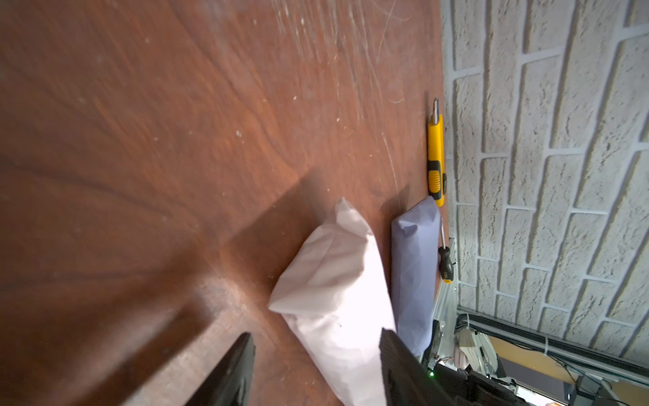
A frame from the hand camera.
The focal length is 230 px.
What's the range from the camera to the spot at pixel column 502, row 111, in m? ~0.384 m
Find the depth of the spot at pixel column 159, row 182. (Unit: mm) ~83 mm
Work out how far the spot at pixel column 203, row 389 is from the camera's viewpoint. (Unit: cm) ~6.4 cm
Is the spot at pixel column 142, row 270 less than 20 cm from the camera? yes
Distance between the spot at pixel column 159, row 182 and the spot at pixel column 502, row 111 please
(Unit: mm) ~497 mm
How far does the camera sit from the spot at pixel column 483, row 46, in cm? ~35.2 cm
